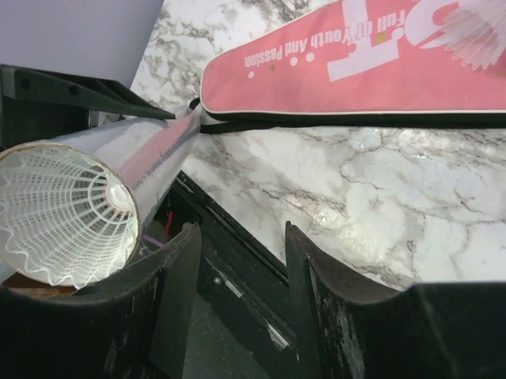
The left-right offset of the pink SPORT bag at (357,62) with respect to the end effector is 131 mm to the right.
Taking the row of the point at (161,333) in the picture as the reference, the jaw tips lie above it.
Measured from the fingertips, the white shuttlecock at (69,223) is 86 mm away.
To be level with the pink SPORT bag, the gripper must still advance 275 mm.
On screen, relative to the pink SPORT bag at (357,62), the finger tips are lower.
